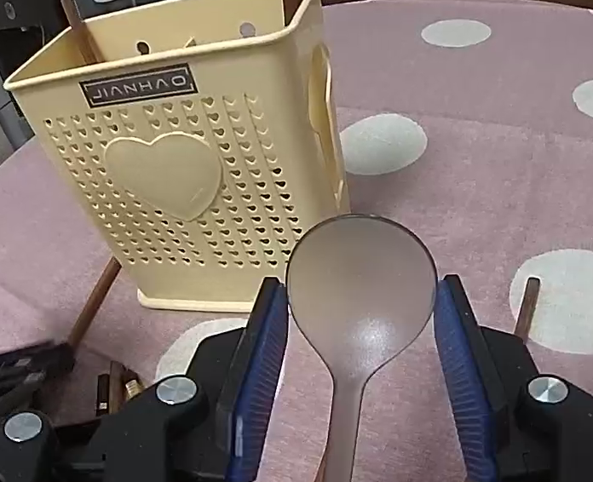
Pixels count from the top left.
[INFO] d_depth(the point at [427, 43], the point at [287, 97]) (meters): 0.288
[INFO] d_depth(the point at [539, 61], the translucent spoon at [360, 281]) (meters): 0.273
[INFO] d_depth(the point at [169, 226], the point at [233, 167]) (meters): 0.039
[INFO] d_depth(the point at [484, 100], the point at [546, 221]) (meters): 0.100
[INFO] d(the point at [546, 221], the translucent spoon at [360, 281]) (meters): 0.197
